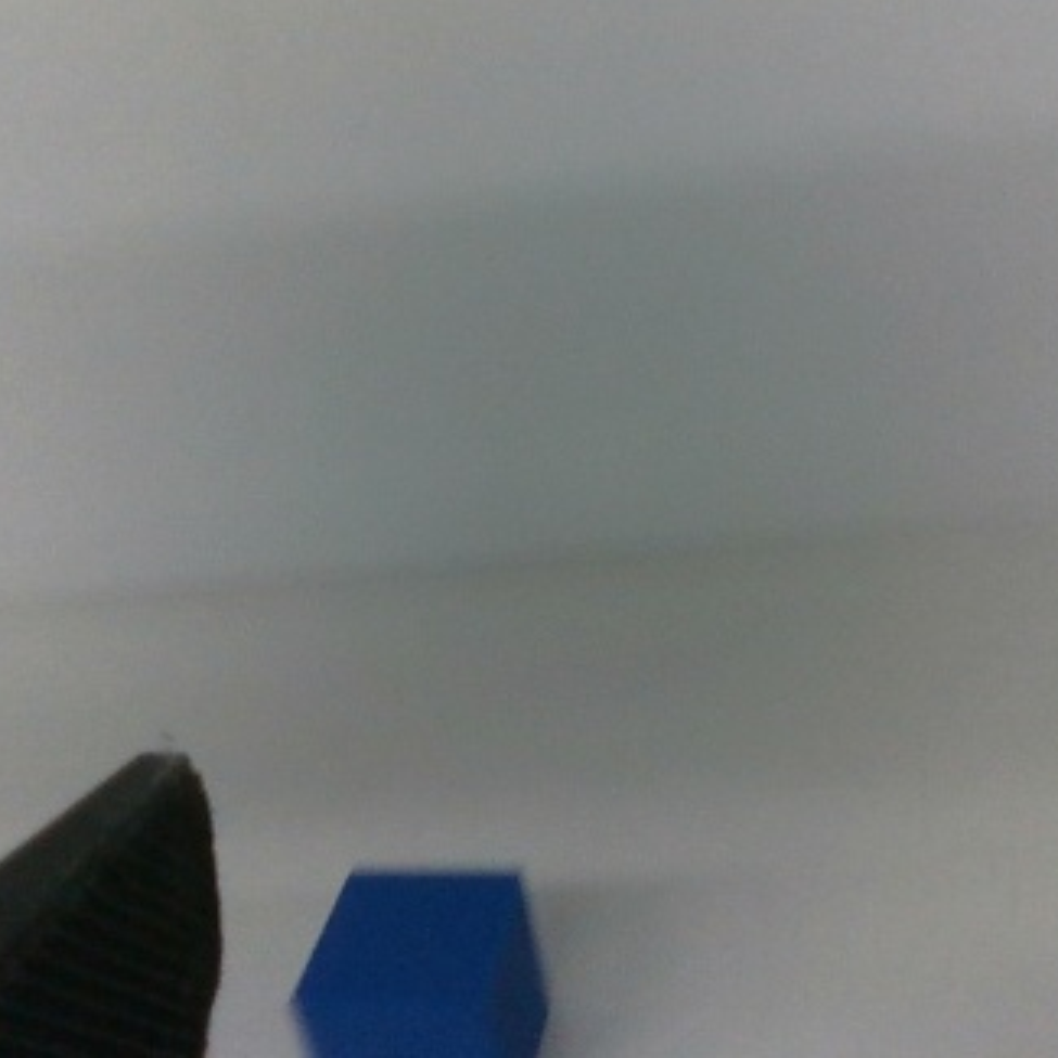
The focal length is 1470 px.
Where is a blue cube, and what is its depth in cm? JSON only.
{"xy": [424, 974], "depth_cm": 36.7}
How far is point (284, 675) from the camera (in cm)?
60.8
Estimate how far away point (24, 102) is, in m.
0.610
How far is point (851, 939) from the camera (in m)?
0.425
